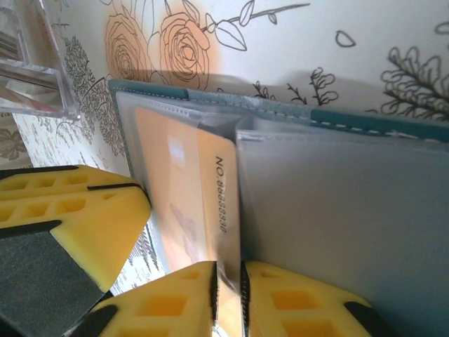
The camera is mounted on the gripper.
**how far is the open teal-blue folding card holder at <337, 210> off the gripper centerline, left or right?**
Right 2.2 centimetres

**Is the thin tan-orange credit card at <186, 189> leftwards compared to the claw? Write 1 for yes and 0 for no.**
1

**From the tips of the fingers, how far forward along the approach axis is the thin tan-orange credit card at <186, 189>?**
1.3 centimetres

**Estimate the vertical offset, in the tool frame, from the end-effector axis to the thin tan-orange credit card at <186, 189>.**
Up 2.5 centimetres

